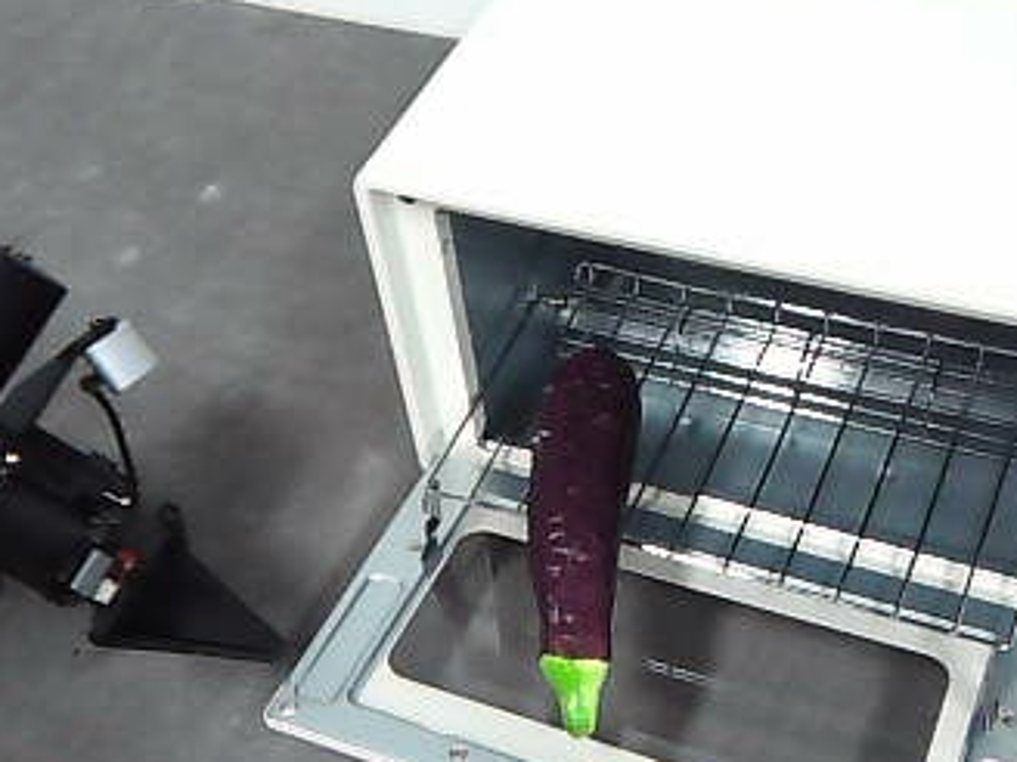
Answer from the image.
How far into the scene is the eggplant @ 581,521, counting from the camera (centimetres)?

Maybe 55.7 centimetres.

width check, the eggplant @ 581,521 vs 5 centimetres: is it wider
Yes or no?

no

